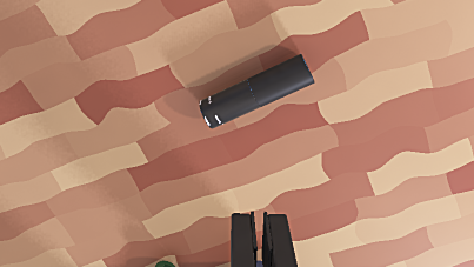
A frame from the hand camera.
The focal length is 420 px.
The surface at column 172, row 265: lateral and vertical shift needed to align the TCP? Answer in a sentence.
You'd go 4.7 centimetres to the left and 13.6 centimetres down.
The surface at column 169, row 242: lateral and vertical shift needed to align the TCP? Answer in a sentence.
You'd go 4.8 centimetres to the left and 11.9 centimetres down.
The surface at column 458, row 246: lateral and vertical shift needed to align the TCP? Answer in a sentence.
You'd go 14.9 centimetres to the right and 11.6 centimetres down.
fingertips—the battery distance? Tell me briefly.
Estimated at 11.7 centimetres.
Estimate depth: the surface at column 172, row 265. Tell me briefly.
29.5 centimetres from the camera.
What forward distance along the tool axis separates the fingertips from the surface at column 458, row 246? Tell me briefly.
Roughly 13.6 centimetres ahead of the tips.
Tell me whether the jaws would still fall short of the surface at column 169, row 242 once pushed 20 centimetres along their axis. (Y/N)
N
